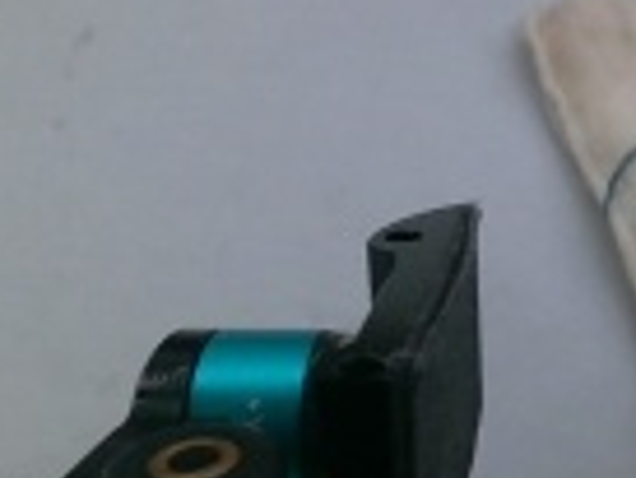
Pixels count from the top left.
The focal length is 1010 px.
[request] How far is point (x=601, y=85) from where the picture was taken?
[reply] about 0.155 meters
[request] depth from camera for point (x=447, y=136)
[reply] about 0.151 meters
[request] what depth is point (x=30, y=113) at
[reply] about 0.158 meters
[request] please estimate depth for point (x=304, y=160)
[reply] about 0.150 meters
